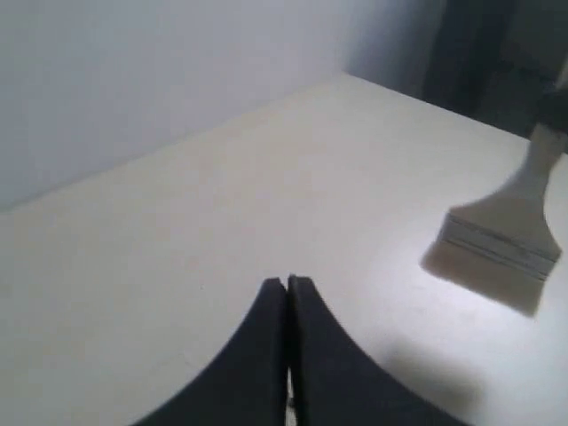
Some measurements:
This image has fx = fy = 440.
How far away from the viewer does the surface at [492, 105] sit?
126.5 centimetres
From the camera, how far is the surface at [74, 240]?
46.5 centimetres
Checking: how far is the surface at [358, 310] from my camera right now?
44.0 centimetres
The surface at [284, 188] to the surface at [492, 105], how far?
92.8 centimetres
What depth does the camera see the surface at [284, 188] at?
60.1 centimetres
